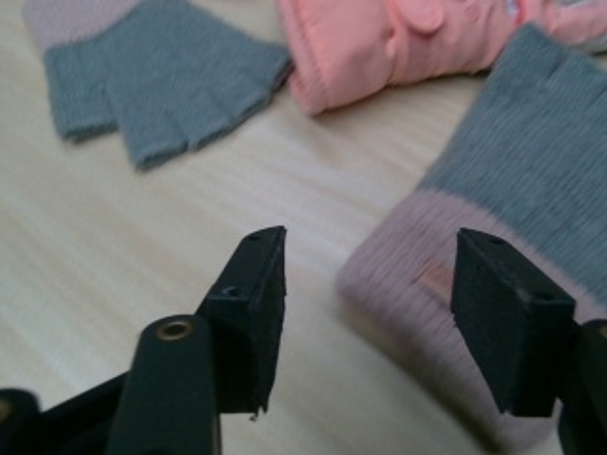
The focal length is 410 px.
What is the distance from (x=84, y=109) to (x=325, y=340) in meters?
0.163

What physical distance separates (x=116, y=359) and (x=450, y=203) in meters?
0.136

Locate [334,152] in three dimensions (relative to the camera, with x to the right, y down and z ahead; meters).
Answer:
(0.015, -0.034, 0.189)

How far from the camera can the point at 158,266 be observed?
169 mm

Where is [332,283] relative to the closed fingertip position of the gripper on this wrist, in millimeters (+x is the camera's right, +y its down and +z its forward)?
(-5, 15, 45)

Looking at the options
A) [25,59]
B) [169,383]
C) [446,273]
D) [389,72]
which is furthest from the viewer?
[25,59]

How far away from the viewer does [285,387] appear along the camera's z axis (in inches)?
5.52

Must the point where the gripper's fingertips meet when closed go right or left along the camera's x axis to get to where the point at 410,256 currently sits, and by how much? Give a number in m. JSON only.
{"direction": "right", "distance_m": 0.023}

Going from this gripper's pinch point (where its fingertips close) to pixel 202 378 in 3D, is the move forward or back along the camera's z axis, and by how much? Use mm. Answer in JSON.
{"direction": "back", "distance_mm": 56}

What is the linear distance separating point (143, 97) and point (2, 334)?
0.391ft

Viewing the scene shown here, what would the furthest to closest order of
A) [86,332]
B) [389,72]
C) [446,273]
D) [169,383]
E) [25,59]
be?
[25,59], [389,72], [86,332], [446,273], [169,383]

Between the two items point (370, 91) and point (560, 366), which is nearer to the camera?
point (560, 366)

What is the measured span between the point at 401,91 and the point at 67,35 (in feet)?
0.595

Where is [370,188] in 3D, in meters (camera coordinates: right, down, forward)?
(0.029, -0.017, 0.177)

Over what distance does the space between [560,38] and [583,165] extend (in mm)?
65

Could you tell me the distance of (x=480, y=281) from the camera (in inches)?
3.26

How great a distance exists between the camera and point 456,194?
160mm

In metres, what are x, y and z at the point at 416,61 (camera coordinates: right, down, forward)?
(0.051, -0.075, 0.182)

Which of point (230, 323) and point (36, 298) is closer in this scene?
point (230, 323)

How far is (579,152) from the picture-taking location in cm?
16.6

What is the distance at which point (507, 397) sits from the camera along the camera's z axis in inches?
2.82

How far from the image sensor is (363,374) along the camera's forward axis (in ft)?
0.457

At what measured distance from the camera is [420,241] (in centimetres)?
14.8

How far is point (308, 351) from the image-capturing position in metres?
0.145

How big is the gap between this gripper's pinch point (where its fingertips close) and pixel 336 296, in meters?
0.047

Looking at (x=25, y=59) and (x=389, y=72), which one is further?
(x=25, y=59)
